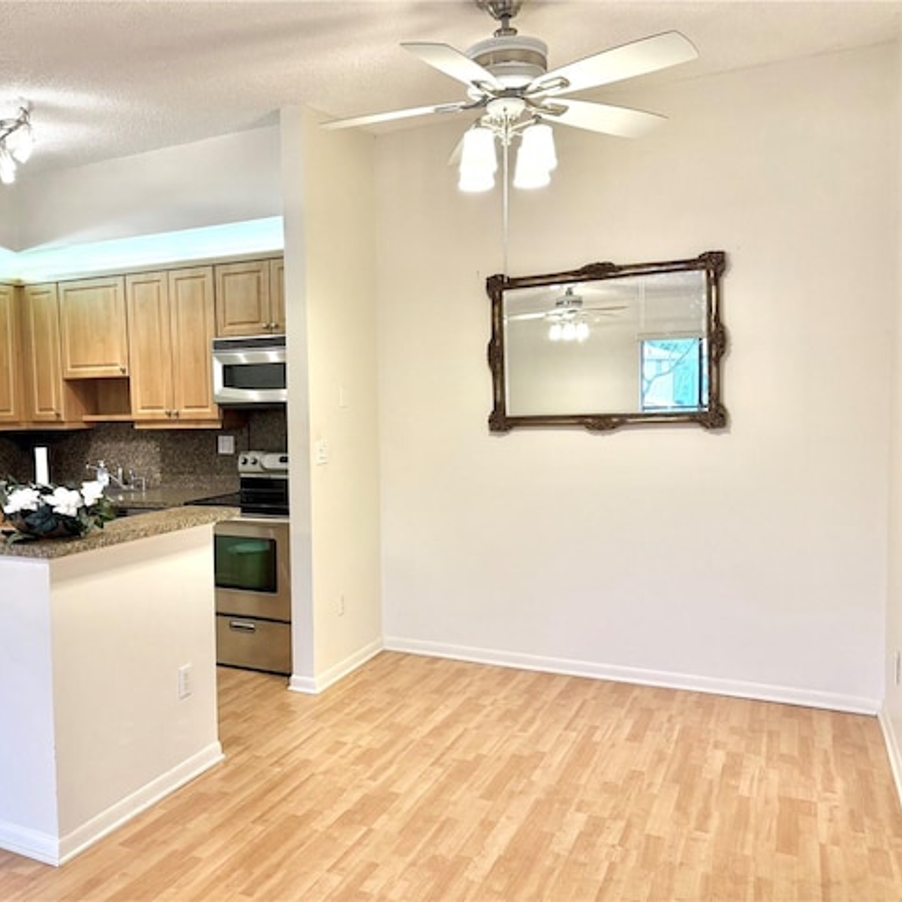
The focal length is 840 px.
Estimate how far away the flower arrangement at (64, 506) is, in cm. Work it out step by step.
Endpoints: (1, 514), (110, 506)
Physical span ≈ 34.6 cm
Span in the image = √((110 - 1)² + (514 - 506)²) = 109 px
Depth = focal length · physical span / span in the image = 840 · 34.6 / 109 = 266.6 cm
